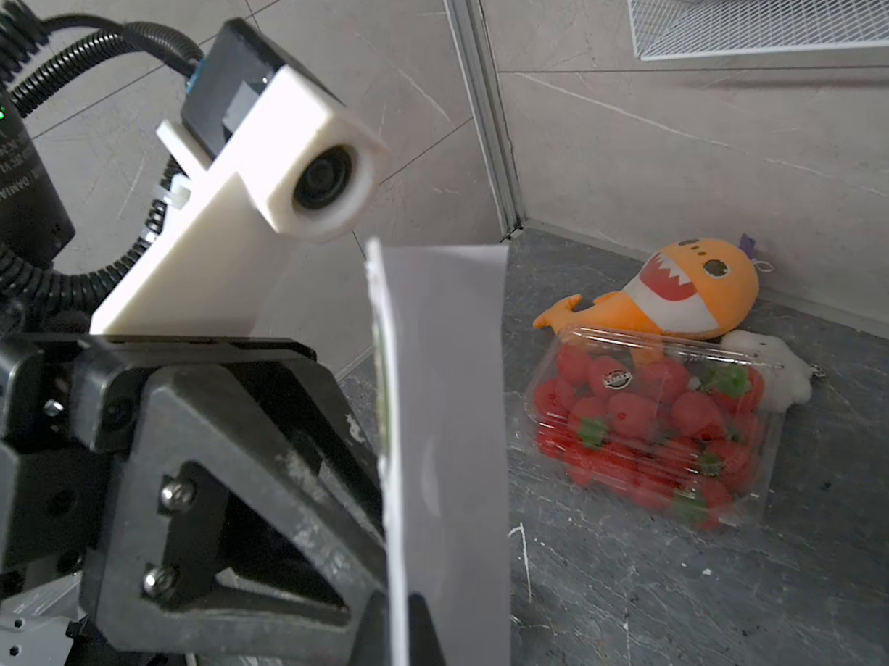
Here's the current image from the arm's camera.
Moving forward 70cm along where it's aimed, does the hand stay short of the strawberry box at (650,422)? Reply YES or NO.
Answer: NO
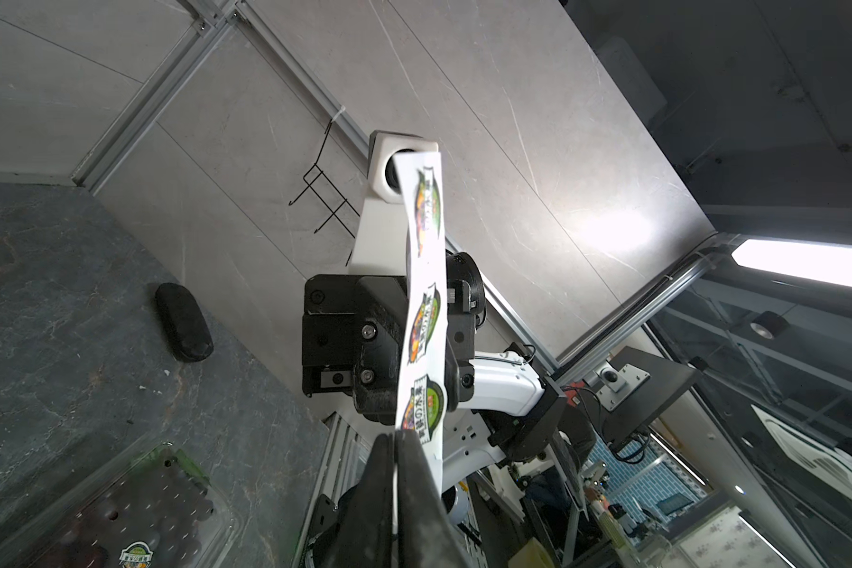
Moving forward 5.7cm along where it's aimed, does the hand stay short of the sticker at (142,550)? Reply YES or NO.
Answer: YES
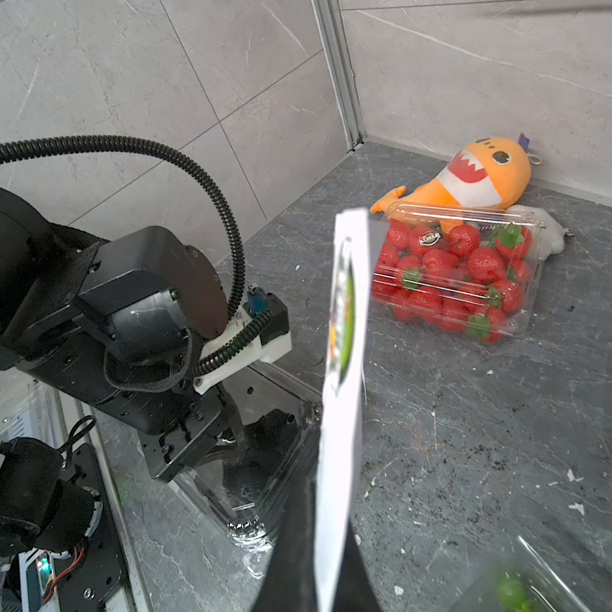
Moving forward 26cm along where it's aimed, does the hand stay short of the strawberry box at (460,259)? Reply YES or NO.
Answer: YES
